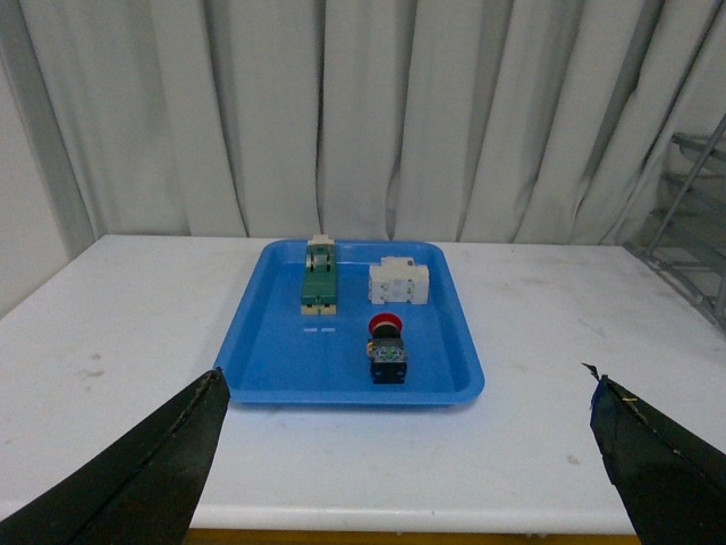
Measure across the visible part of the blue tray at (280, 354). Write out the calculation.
Physical span ~ 25.9 cm
Edge pixels: (231, 323), (465, 323)
Apparent span = 465 - 231 = 234 px
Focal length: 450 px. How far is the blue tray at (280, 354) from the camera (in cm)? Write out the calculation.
Depth = focal length * physical span / apparent span = 450 * 25.9 / 234 = 49.8 cm
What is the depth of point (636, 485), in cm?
8.5
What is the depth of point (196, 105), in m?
0.60
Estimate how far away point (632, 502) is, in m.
0.09
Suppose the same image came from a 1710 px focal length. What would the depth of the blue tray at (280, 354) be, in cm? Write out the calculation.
Depth = focal length * physical span / apparent span = 1710 * 25.9 / 234 = 189.3 cm
